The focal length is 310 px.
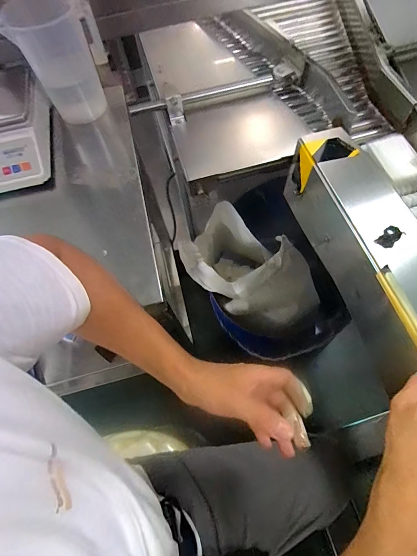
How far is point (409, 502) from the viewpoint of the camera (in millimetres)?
266

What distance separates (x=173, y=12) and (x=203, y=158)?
0.288 m

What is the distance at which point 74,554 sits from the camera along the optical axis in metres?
0.214

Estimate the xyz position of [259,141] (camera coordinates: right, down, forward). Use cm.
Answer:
(12.7, -34.5, 76.7)

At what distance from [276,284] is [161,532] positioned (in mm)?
570

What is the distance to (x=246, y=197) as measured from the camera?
115.3cm

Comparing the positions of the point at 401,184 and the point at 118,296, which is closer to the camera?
the point at 118,296

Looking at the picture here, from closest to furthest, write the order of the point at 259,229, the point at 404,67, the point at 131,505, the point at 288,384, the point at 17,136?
the point at 131,505 → the point at 288,384 → the point at 17,136 → the point at 404,67 → the point at 259,229

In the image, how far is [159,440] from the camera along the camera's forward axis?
2.310ft

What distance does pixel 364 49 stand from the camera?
692 mm

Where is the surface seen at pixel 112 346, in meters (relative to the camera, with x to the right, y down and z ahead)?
(-0.119, 0.084, 0.393)

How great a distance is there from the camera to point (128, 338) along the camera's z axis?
1.278 ft

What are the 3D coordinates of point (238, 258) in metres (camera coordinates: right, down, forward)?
(0.105, -0.071, 1.104)

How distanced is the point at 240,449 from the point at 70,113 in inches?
28.89

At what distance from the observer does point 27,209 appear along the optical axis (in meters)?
0.548

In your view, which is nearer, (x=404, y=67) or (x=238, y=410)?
(x=238, y=410)

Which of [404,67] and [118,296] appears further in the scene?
[404,67]

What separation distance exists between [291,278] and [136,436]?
0.526 metres

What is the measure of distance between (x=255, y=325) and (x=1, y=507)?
31.78 inches

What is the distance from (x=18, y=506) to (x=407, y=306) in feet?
1.458

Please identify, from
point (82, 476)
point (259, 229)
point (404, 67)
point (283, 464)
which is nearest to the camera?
point (82, 476)

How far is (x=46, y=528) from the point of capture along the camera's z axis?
206 mm

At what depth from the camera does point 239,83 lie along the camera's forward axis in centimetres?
63.1
